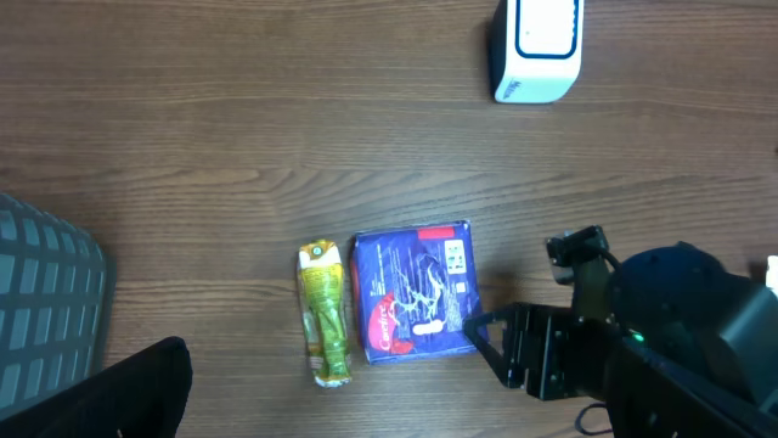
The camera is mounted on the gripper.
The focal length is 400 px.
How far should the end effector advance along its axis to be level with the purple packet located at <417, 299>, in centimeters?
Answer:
about 23.5 cm
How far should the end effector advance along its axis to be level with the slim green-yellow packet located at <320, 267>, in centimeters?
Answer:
about 24.8 cm
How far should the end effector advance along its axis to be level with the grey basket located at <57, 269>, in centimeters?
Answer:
about 19.2 cm
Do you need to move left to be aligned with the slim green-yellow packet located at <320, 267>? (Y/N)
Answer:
Y
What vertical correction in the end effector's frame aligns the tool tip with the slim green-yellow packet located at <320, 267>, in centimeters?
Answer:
down: 13.4 cm
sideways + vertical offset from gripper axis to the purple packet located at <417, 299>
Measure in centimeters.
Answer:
right: 2.5 cm and down: 16.3 cm
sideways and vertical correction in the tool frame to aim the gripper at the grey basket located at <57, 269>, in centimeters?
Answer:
left: 26.7 cm and down: 10.1 cm
